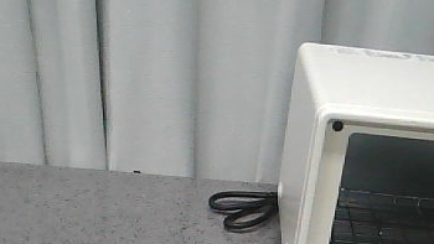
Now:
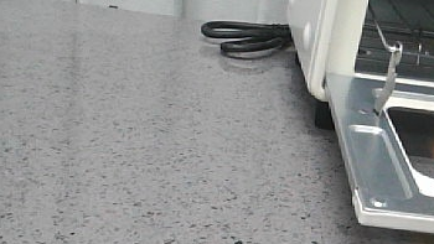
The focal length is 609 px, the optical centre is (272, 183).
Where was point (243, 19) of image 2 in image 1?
[244, 178]
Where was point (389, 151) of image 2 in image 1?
out of view
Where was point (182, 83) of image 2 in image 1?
out of view
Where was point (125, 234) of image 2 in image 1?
out of view
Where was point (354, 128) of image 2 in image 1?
out of view
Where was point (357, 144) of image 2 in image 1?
out of view
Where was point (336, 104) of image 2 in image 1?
out of view
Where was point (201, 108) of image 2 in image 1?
out of view
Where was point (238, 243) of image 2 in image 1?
out of view
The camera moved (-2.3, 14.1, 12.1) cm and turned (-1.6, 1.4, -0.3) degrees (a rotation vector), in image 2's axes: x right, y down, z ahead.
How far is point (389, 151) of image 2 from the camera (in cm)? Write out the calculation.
Match in image 1: out of view, so can't triangulate
Depth by eye ≈ 29.7 cm
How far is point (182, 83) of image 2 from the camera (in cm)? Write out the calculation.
Match in image 1: out of view, so can't triangulate
Depth by eye ≈ 45.5 cm
